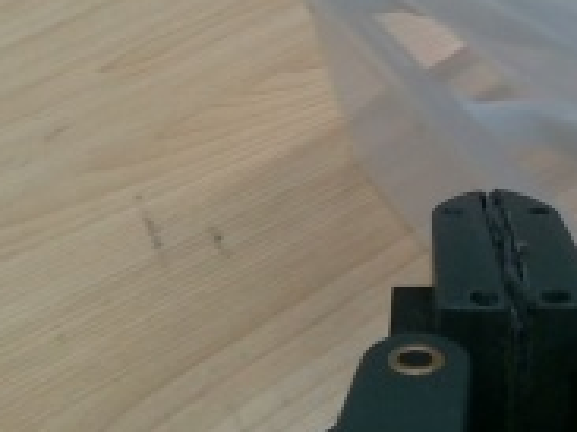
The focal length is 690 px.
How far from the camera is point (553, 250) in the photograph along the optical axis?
87mm

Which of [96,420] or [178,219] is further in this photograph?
[178,219]

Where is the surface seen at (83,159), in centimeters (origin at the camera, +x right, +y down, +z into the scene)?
(-8.4, -2.4, 30.9)

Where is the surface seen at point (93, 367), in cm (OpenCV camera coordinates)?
(-6.5, 5.2, 25.3)

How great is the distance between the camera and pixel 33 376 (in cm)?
25.7

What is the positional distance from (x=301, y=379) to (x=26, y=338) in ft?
0.337

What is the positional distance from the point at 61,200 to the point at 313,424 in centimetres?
14.6

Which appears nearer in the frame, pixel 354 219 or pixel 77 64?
pixel 354 219

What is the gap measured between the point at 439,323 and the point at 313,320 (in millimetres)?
163

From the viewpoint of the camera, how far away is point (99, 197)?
0.296 metres

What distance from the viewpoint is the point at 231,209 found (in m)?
0.276

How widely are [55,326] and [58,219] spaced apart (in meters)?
0.048

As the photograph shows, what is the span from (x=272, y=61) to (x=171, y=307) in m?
0.124

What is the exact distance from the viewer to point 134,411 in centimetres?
23.9

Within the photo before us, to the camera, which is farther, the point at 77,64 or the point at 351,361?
the point at 77,64

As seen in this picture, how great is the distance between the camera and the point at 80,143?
31.5cm

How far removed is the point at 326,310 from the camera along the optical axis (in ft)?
0.794

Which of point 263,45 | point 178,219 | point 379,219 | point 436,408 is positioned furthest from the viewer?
point 263,45

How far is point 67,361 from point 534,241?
0.204 meters

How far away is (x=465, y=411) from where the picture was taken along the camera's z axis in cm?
6.4

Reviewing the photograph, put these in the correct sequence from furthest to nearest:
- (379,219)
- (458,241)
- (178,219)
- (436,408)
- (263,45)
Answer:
(263,45)
(178,219)
(379,219)
(458,241)
(436,408)

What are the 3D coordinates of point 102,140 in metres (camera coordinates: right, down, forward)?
(-0.077, -0.033, 0.313)

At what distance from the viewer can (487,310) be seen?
7.8 centimetres
